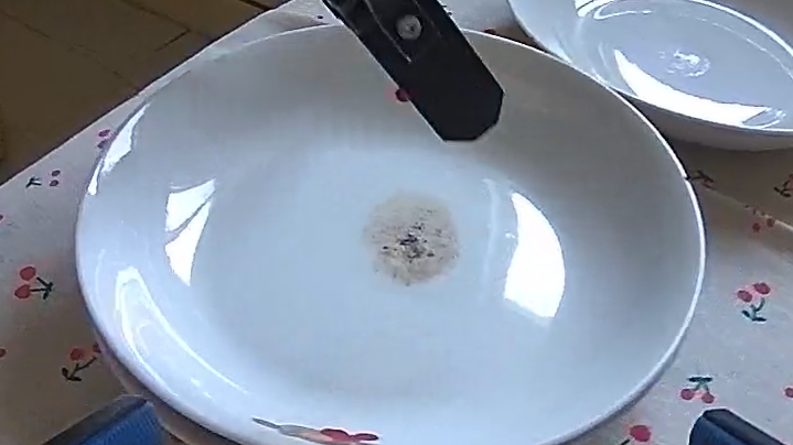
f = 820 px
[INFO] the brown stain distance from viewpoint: 26.0 centimeters
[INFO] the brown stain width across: 2.7 centimeters
